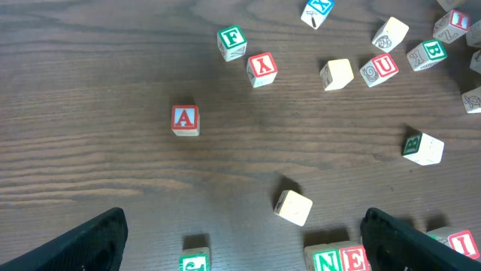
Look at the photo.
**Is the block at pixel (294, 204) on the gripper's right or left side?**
Should be right.

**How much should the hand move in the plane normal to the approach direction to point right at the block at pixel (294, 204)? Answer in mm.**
In the end effector's frame, pointing the fingers straight at the block at pixel (294, 204) calls for a shift of 59 mm to the right and 117 mm down.

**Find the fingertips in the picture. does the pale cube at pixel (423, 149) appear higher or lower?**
In the picture, the pale cube at pixel (423, 149) appears higher than the fingertips.

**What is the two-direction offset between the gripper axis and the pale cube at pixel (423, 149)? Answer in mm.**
Move 227 mm to the right and 76 mm down.

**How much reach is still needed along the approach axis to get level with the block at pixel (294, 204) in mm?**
About 140 mm.

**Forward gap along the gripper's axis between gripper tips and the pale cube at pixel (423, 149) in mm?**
Around 194 mm to go.

